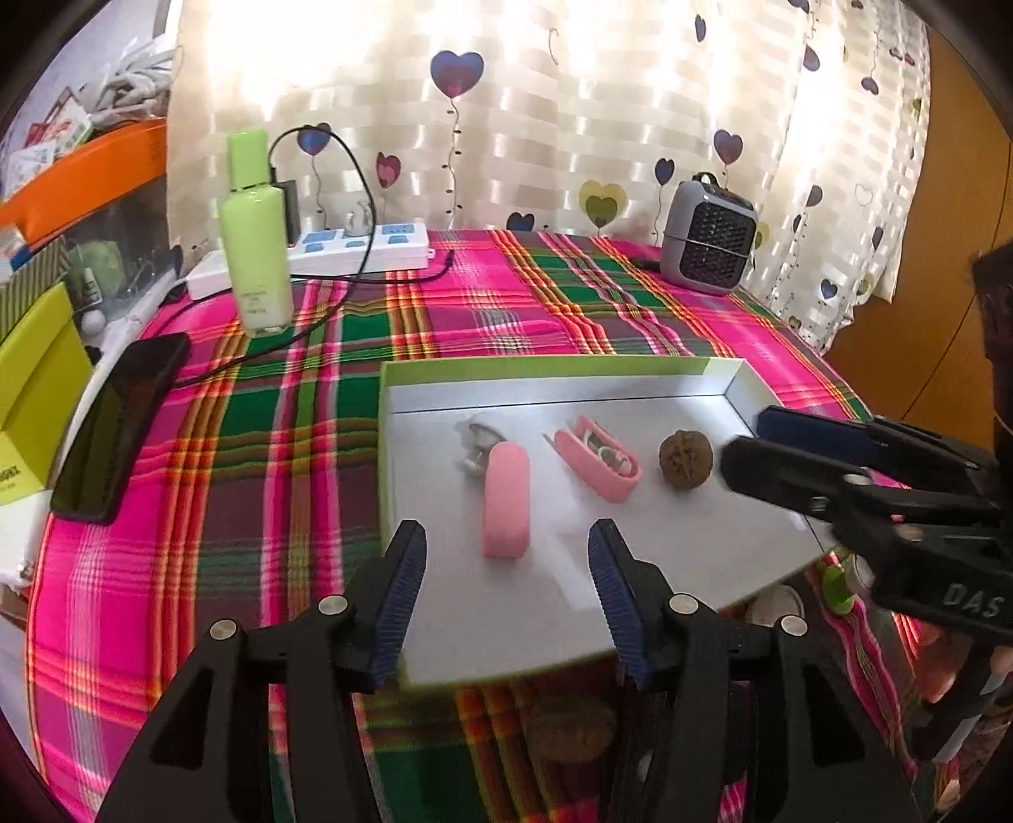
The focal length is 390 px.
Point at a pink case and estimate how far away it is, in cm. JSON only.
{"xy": [508, 475], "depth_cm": 16.0}
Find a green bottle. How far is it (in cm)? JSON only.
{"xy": [251, 215], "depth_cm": 18.2}
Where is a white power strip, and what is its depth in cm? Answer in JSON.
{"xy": [399, 247], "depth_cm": 32.3}
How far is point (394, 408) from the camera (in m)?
0.20
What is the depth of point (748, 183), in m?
0.46
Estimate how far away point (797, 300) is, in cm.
71.8
